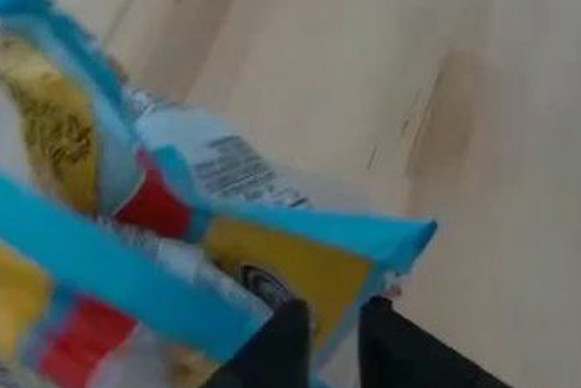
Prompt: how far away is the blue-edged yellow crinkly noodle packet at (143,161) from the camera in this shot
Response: 11.0 centimeters.

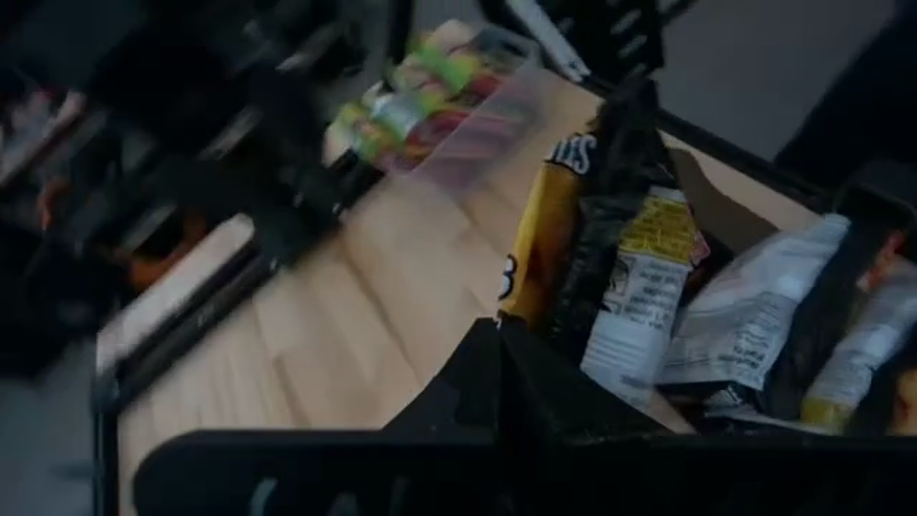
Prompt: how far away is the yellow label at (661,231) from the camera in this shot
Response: 14.0 centimeters.

